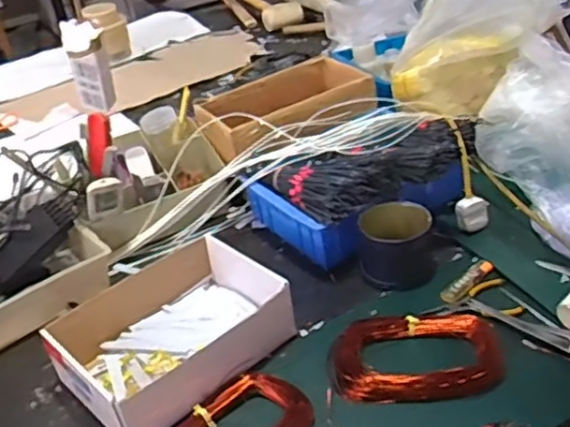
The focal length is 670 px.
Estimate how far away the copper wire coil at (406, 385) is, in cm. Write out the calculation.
Edge pixels: (329, 363), (504, 358)
Real size ≈ 20.1 cm
Size in pixels = √((504 − 329)² + (363 − 358)²) = 175 px
Distance = focal length × real size ÷ size in pixels = 670 × 20.1 ÷ 175 = 77.0 cm
